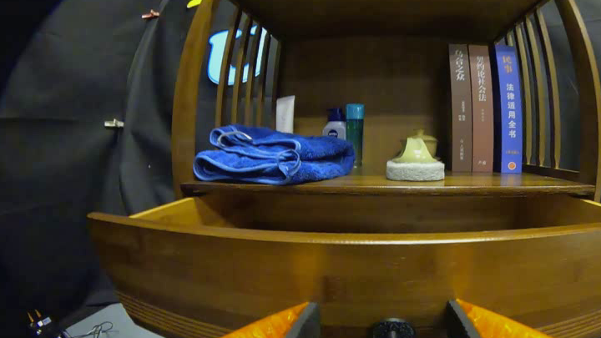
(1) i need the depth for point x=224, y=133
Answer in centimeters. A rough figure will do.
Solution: I'd estimate 39 cm.
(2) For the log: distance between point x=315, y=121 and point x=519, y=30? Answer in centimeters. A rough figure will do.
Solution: Roughly 52 cm in a straight line.
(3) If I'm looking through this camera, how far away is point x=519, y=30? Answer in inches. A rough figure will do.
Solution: Roughly 14 in from the viewpoint.
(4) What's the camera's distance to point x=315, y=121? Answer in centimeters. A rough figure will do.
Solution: Looks like 64 cm.
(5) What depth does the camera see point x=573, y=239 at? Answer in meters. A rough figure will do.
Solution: Its depth is about 0.09 m.
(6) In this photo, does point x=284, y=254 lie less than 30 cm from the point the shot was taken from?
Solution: Yes.
